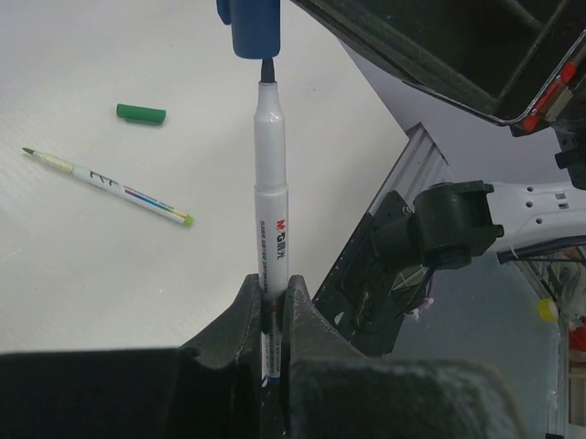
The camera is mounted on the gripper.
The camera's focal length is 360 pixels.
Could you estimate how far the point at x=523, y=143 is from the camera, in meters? 0.585 m
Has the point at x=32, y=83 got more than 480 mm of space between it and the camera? No
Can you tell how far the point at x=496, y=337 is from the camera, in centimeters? 59.8 cm
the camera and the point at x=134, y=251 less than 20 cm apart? No
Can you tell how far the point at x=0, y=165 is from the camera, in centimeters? 25.1 cm
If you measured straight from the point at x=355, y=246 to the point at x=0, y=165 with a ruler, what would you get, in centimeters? 35.6 cm
